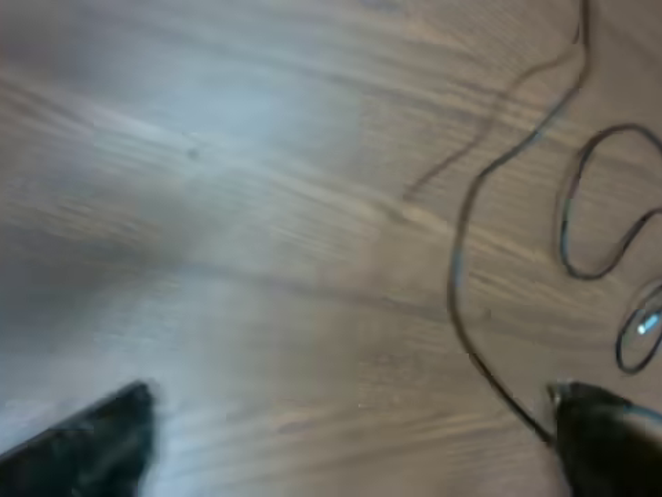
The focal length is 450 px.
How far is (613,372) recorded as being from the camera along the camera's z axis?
1.673ft

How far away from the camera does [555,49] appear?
1.168 ft

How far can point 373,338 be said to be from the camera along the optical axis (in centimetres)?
33.9

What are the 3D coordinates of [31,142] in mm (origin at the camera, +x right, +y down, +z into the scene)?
(-143, -50, 222)

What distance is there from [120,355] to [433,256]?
224 mm

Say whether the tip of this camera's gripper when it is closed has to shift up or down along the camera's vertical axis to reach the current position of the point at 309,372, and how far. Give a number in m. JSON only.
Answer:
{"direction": "down", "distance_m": 0.054}

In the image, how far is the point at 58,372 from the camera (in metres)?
0.250

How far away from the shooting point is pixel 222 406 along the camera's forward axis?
0.297 meters

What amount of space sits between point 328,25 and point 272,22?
3.6 cm

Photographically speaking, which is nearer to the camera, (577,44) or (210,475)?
(210,475)

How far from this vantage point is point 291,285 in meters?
0.299

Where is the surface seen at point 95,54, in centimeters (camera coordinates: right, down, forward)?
(-11.5, -9.5, 22.5)

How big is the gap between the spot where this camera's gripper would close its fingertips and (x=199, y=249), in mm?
194

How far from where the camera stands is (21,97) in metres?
0.217

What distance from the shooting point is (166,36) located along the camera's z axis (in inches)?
9.30

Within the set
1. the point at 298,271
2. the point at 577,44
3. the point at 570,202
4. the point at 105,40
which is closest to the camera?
the point at 105,40

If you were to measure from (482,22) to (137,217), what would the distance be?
0.886ft

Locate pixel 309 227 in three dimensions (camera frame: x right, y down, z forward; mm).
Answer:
(-13, -14, 295)

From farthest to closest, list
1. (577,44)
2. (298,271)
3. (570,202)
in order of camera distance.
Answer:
(570,202), (577,44), (298,271)

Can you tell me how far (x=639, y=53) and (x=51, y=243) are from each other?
50.2 cm

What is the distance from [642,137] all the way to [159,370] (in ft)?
1.597

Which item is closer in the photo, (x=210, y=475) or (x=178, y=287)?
(x=178, y=287)

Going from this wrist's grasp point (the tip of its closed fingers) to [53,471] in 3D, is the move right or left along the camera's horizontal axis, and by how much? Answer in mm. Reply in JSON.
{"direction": "left", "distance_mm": 44}

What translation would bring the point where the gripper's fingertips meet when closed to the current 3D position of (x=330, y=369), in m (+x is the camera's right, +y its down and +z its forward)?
(-0.005, 0.054, 0.233)

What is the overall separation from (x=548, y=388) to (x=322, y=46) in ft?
1.323

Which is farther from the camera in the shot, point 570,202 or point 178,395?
point 570,202

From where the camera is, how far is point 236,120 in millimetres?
261
